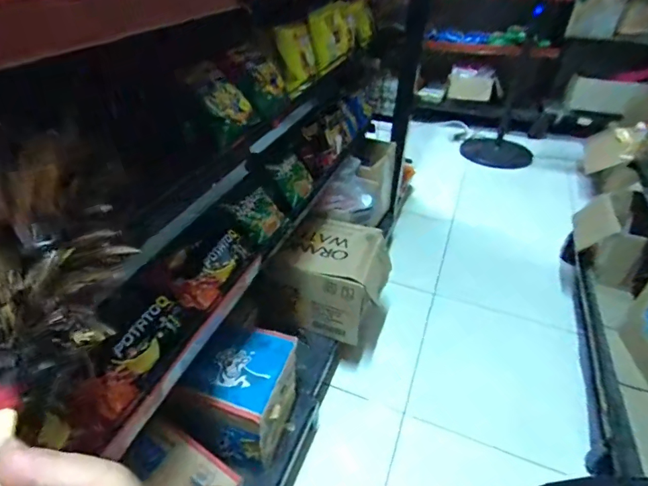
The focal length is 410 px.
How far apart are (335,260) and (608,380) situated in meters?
0.764

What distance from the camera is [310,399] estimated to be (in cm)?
101.6

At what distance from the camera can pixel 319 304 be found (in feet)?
3.615

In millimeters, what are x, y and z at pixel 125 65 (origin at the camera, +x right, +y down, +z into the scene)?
(-267, -239, 536)

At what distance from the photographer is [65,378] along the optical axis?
511 millimetres

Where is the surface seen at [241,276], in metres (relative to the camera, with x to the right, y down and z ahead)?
(-0.158, 0.063, 0.774)

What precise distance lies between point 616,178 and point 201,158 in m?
1.906

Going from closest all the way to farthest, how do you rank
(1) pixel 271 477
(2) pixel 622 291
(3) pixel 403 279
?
(1) pixel 271 477 → (2) pixel 622 291 → (3) pixel 403 279

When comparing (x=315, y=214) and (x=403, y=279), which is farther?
(x=403, y=279)

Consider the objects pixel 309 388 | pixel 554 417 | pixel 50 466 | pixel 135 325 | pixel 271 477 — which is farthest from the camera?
pixel 554 417

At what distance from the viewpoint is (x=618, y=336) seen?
3.983 feet

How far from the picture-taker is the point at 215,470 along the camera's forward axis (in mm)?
651

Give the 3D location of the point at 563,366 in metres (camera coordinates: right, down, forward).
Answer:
(0.876, 0.454, 1.605)

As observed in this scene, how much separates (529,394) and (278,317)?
119.0cm

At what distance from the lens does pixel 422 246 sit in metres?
2.174

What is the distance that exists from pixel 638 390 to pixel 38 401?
127.7 cm

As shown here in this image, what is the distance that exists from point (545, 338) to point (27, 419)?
163.7cm

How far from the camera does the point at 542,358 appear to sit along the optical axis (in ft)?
5.406

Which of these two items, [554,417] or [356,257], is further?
[554,417]

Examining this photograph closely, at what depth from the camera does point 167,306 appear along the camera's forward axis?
25.31 inches

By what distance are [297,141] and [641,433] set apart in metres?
1.060

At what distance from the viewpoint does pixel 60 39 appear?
18.67 inches

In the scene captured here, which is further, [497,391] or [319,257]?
[497,391]
